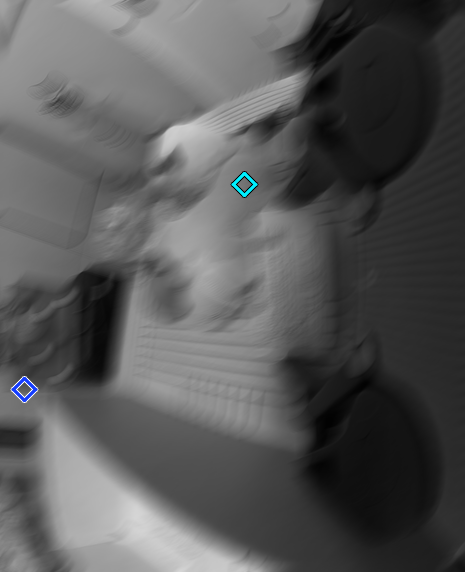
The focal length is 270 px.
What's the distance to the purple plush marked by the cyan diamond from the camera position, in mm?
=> 178 millimeters
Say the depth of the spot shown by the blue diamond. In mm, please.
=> 636 millimeters
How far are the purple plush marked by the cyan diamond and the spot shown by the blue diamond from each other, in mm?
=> 894 millimeters
